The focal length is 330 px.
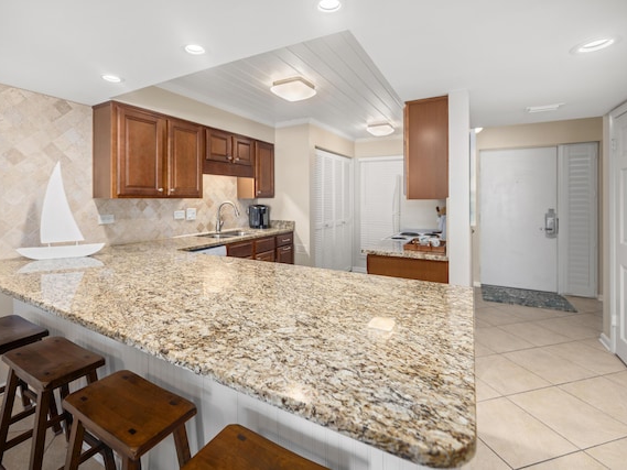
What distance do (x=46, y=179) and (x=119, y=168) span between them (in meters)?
0.52

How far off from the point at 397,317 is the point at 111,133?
2.72m

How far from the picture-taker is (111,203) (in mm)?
2999

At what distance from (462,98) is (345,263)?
3746mm

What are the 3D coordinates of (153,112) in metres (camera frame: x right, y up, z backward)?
(-1.46, 1.12, -2.97)

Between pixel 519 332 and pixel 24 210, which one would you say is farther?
pixel 519 332

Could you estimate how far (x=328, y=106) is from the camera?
4.02 m

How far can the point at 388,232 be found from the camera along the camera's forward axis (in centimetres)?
587

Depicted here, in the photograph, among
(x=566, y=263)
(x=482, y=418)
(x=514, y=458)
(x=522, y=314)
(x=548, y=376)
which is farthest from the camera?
(x=566, y=263)

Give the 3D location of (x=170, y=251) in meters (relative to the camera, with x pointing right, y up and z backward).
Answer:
(-1.15, -0.13, -2.61)

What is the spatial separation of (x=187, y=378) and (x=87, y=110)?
2.67 m

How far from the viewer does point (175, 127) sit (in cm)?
316

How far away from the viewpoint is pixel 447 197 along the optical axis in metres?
2.55

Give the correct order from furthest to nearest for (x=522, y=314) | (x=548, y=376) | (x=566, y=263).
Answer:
1. (x=566, y=263)
2. (x=522, y=314)
3. (x=548, y=376)

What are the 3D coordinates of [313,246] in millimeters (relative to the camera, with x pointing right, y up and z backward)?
(-6, -156, -4682)

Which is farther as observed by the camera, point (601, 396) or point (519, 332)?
point (519, 332)

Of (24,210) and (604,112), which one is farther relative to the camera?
(604,112)

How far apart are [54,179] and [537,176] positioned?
5448mm

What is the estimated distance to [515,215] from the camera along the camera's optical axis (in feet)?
15.7

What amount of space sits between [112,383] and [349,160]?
17.5ft

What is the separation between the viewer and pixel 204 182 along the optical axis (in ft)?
12.7

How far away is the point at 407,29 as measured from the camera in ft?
5.35

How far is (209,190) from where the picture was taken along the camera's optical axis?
3972 millimetres
